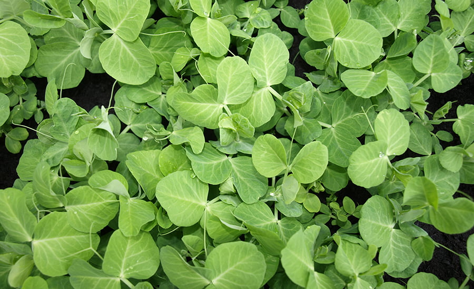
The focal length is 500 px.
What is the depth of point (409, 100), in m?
0.422
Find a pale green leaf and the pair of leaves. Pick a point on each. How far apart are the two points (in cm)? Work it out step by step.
Pale green leaf: at (60, 244), depth ~ 40.4 cm
Pair of leaves: at (278, 161), depth ~ 40.5 cm
Offset across the image ~ 19.1 cm
Depth offset = 40.5 - 40.4 = 0.1 cm
Distance = sqrt(offset across the image**2 + depth offset**2) = sqrt(19.1**2 + 0.1**2) = 19.1 cm
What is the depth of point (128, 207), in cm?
41.0
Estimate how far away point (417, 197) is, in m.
0.378
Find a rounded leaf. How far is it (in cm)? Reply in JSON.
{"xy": [357, 44], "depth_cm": 42.6}
